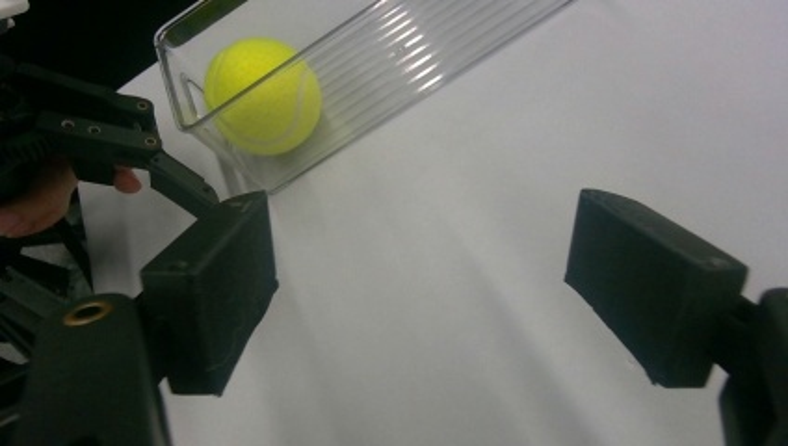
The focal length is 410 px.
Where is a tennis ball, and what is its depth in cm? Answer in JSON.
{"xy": [266, 121], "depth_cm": 22.5}
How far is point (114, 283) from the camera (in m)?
0.272
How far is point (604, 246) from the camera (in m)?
0.088
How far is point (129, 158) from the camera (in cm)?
19.1
